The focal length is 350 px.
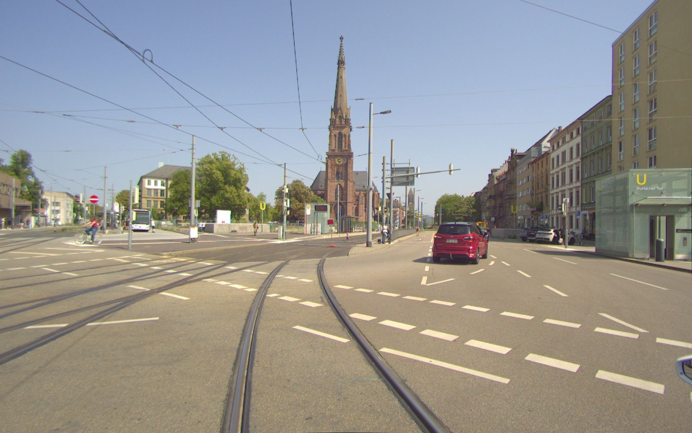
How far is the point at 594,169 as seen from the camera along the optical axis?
46.1 metres

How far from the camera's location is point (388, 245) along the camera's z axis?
21.0 meters

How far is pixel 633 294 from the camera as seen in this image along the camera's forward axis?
7271mm

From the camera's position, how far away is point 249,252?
631 inches

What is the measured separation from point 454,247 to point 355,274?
197 inches

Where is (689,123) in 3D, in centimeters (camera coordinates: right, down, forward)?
(2811, -752, 2925)

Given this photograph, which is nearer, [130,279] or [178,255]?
[130,279]

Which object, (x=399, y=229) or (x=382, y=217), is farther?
(x=399, y=229)

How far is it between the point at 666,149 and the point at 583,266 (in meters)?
29.7

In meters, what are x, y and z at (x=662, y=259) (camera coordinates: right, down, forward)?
(12.71, 1.57, 14.39)

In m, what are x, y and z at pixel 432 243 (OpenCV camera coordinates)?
(3.23, 0.89, 13.66)

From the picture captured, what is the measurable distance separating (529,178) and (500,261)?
73.2 m

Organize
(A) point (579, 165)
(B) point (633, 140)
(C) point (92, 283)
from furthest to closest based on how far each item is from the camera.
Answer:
(A) point (579, 165), (B) point (633, 140), (C) point (92, 283)

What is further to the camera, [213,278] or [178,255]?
[178,255]

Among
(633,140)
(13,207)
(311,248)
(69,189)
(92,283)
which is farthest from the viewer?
(13,207)

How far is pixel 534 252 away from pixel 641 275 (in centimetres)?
689

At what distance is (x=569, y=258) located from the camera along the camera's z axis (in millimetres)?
14760

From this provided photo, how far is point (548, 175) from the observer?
64.7 m

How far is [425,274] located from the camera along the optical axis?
964cm

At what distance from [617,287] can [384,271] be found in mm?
5564

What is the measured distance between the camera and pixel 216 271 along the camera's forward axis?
10017mm

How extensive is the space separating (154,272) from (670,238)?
876 inches

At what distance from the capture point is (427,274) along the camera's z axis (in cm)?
986
